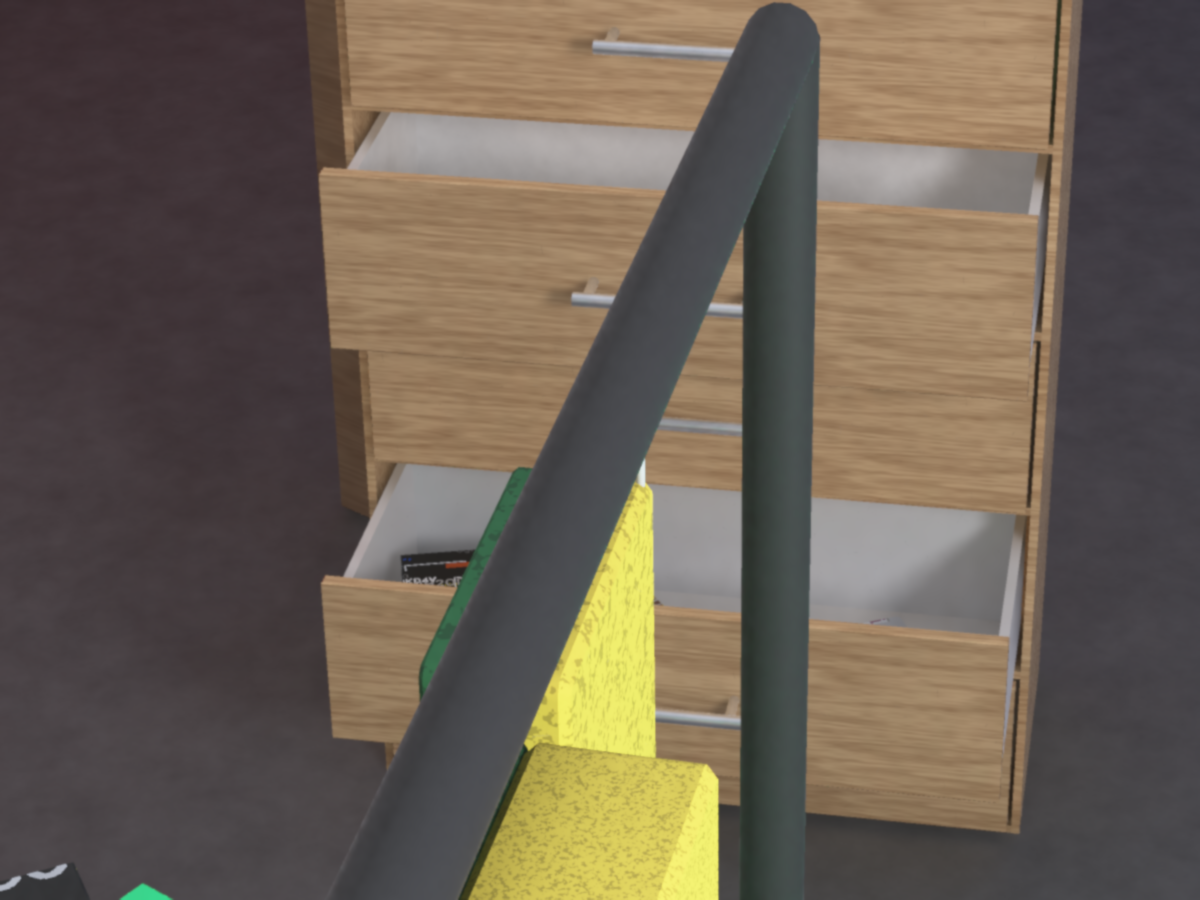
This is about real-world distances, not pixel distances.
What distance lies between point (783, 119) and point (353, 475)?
242.1cm

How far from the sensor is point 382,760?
2749mm

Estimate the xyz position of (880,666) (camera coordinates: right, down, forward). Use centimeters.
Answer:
(21.4, 16.5, 235.9)

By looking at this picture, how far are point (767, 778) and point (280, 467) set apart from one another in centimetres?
239.9

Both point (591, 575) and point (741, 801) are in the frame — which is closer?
point (591, 575)

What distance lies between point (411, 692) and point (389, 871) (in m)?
2.021

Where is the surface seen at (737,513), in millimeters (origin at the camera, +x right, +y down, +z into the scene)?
(116, 54, 2613)

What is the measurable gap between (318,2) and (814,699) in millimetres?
855

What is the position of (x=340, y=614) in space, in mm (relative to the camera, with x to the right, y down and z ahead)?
(-204, 129, 2431)

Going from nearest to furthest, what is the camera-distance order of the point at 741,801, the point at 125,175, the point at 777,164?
the point at 777,164 < the point at 741,801 < the point at 125,175

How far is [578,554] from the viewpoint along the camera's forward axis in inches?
20.50

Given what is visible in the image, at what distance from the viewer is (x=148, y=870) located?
103.19 inches

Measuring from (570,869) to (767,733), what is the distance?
1.112 ft

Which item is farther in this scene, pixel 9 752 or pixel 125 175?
pixel 125 175

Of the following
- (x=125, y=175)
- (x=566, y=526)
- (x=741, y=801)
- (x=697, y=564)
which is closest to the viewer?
(x=566, y=526)

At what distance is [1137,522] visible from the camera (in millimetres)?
3065

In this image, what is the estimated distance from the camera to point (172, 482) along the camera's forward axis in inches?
124.62

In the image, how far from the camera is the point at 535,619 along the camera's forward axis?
501 mm

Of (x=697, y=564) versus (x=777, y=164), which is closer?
(x=777, y=164)

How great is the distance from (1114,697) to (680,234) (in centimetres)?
225.8

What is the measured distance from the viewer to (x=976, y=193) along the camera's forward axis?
2.500m

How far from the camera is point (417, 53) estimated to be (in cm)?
236.1

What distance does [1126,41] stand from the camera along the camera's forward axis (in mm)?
4085
